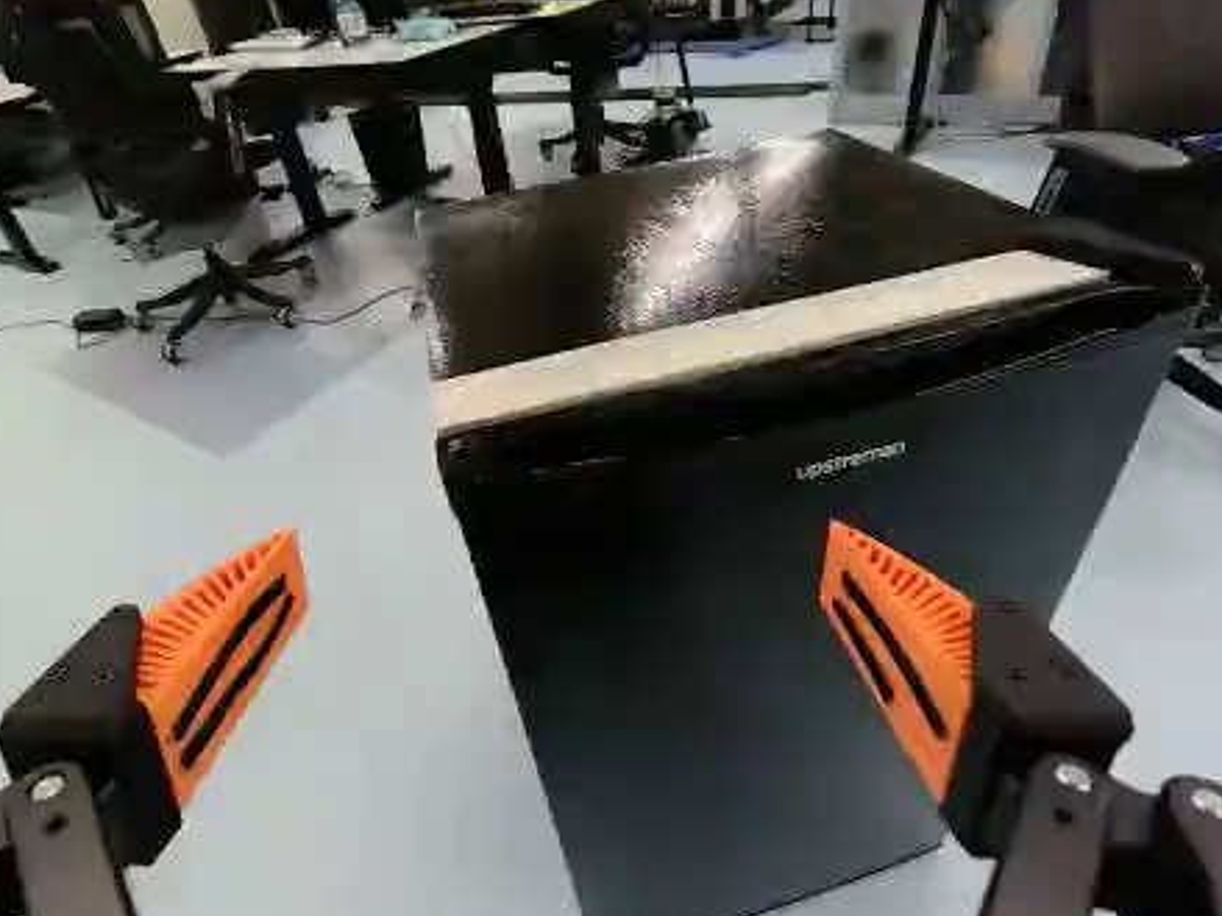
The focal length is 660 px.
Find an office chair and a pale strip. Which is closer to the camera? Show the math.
Office chair: at (1220, 193), depth ≈ 124.1 cm
Pale strip: at (761, 341), depth ≈ 40.2 cm
Compare the depths: 40.2 < 124.1
Closer: pale strip
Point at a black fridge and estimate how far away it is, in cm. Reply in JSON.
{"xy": [622, 249], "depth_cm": 53.2}
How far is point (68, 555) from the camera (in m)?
1.549
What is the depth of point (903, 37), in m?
3.168
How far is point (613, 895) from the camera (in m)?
0.687
